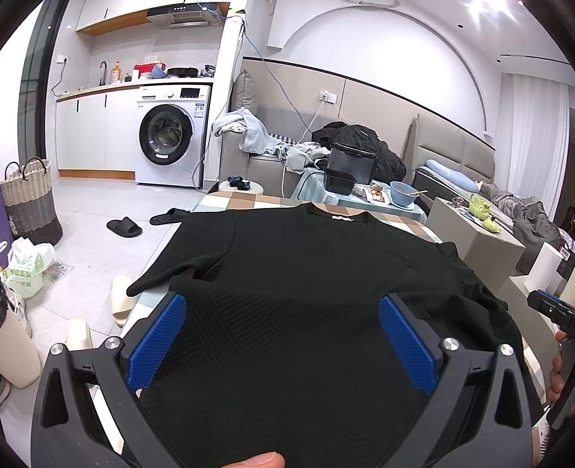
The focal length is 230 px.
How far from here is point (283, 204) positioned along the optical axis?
715 mm

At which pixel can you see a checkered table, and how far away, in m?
[246, 201], 0.685 m

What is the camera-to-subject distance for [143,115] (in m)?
1.52

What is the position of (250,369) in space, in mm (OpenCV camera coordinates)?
(-38, 144, 212)

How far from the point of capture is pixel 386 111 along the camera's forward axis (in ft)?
7.62

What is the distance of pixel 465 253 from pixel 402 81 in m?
2.54

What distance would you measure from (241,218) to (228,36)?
5.672ft

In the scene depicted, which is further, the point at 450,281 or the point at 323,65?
the point at 323,65

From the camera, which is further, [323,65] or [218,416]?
[323,65]

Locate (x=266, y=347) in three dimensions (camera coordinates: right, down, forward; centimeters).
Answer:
(-2.4, 13.1, 24.3)

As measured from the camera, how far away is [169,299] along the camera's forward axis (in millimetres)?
105

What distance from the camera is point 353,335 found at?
28.4 centimetres

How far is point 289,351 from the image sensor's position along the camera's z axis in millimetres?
243

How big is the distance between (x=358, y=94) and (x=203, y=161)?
1.86 meters

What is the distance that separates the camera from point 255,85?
1.94 metres

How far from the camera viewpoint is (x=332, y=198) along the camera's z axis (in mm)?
1137

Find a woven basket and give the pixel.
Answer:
[29,201]

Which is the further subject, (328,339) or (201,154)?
(201,154)

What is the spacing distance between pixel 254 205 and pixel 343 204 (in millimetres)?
602
